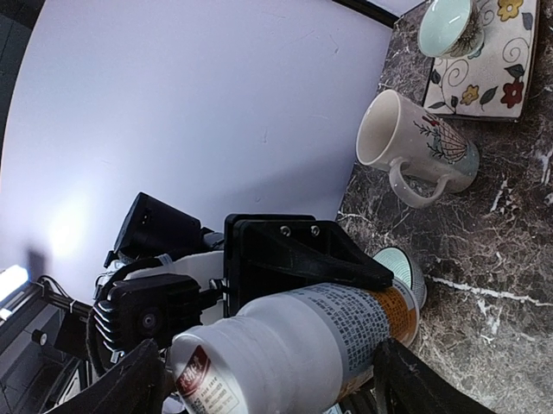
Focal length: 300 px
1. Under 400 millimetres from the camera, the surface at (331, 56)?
No.
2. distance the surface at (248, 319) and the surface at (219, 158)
Approximately 619 millimetres.
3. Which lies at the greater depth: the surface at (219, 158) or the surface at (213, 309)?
The surface at (219, 158).
